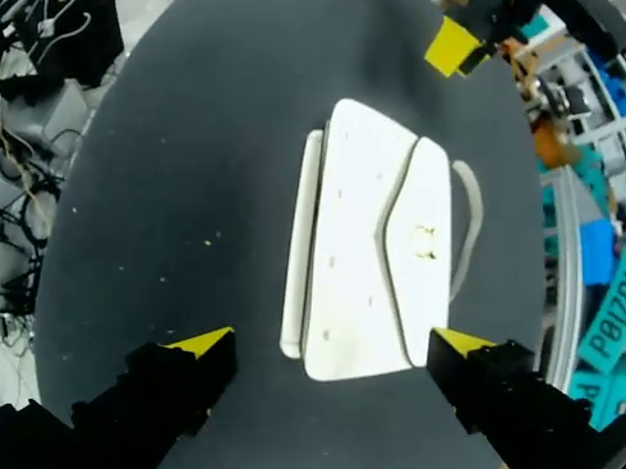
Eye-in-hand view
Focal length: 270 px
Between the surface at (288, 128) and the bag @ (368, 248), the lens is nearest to the bag @ (368, 248).
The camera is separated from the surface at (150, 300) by 17 cm.
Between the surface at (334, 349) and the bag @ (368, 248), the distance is 7 cm.
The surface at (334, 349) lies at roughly 16 cm from the camera.
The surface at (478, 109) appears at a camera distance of 36 cm.
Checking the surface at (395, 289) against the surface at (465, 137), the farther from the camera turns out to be the surface at (465, 137).
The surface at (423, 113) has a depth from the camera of 30 cm.
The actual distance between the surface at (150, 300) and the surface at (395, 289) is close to 18 cm.
